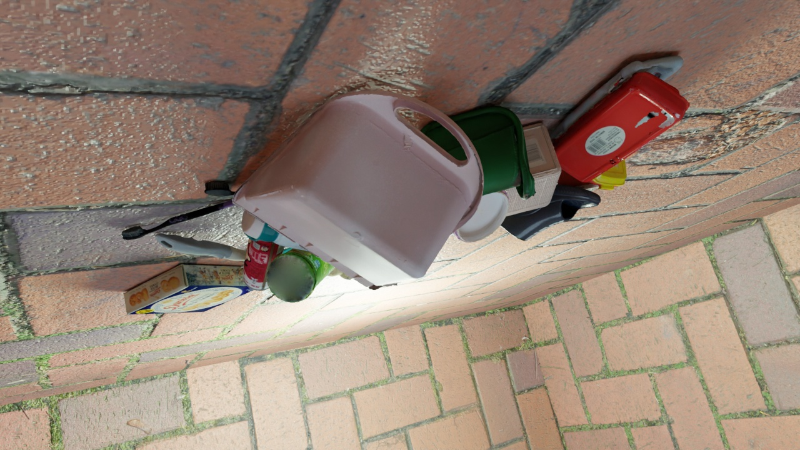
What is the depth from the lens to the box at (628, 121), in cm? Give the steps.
Edge pixels: (559, 182), (682, 59)
True span across the line of sight ≈ 22.3 cm
Span in pixels = √((682 - 559)² + (182 - 59)²) = 174 px
Focal length ≈ 570 px
Distance from the camera = focal length × true span / span in pixels = 570 × 22.3 / 174 = 73.1 cm
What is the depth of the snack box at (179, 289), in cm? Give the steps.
Edge pixels: (123, 295), (249, 290)
True span across the line of sight ≈ 23.9 cm
Span in pixels = √((249 - 123)² + (295 - 290)²) = 126 px
Distance from the camera = focal length × true span / span in pixels = 570 × 23.9 / 126 = 108.1 cm
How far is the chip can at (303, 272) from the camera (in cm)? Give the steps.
Edge pixels: (314, 254), (275, 296)
True span across the line of sight ≈ 8.8 cm
Span in pixels = √((314 - 275)² + (296 - 254)²) = 57 px
Distance from the camera = focal length × true span / span in pixels = 570 × 8.8 / 57 = 88.0 cm
